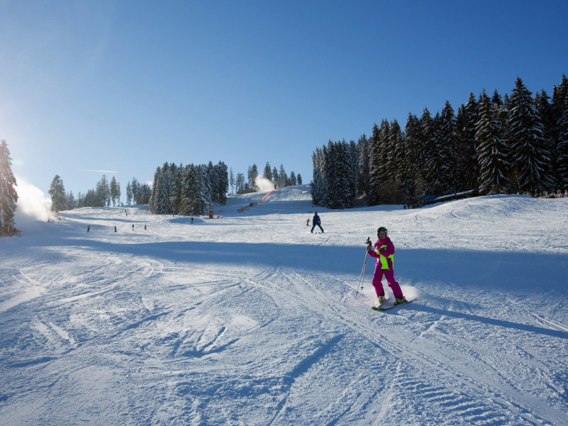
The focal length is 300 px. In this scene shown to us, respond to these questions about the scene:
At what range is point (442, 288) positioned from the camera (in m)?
7.23

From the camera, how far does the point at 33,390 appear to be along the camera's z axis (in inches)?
135

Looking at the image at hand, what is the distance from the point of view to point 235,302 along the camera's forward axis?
22.1 feet

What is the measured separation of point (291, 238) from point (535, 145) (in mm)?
28876

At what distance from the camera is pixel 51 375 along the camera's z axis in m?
3.76

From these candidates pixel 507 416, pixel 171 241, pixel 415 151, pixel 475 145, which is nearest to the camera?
pixel 507 416

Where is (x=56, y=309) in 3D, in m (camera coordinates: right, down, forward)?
(-4.98, 2.12, 6.46)

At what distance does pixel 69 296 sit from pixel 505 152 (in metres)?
39.4

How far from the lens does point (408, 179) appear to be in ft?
150

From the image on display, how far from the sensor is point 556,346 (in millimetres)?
4372

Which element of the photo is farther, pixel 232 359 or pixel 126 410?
pixel 232 359

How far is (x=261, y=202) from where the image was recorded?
7812 cm

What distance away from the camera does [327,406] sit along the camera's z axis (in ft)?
10.4

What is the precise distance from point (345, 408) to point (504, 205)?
23.7 meters

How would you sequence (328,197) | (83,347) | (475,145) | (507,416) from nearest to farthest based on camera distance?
(507,416), (83,347), (475,145), (328,197)

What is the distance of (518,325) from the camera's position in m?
5.14

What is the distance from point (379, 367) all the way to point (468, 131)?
149ft

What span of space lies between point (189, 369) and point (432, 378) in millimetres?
3003

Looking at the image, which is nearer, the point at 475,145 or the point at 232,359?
the point at 232,359

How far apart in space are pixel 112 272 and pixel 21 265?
5.87m

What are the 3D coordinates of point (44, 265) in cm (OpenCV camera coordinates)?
(-1042, 227, 1284)

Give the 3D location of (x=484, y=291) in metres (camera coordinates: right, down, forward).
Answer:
(4.49, 1.76, 6.91)

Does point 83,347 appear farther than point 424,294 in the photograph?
No
